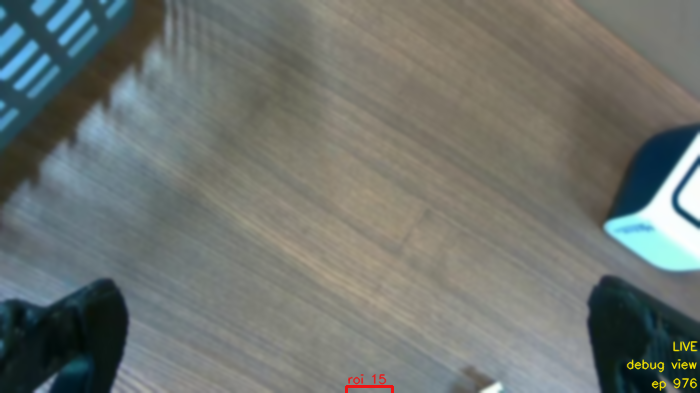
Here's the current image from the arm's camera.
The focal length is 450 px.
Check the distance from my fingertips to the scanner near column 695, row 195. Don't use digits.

Forty centimetres

